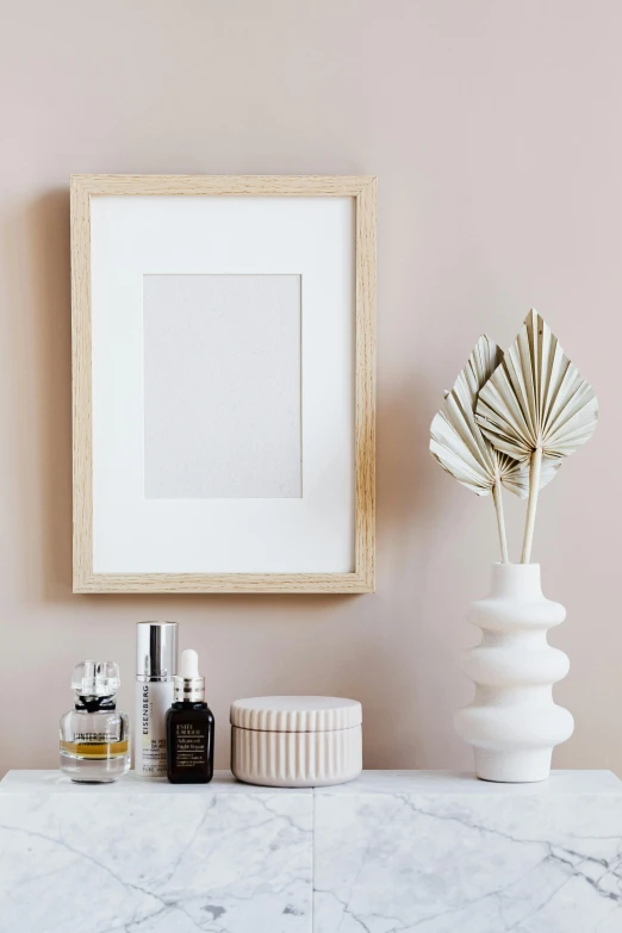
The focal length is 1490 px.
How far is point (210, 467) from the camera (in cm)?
130.0
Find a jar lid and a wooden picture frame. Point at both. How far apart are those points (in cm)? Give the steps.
Jar lid: at (296, 714), depth ≈ 117.0 cm
Wooden picture frame: at (360, 372), depth ≈ 129.8 cm
Gap in the image plane ≈ 28.1 cm
Depth gap = 129.8 - 117.0 = 12.8 cm
Straight-line distance = √(gap in the image plane² + depth gap²) = √(28.1² + 12.8²) = 30.9 cm
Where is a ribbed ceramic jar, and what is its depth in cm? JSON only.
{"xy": [296, 741], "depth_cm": 116.8}
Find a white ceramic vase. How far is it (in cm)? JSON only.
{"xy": [515, 678], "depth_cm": 118.5}
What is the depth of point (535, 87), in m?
1.327
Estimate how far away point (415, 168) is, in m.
1.321
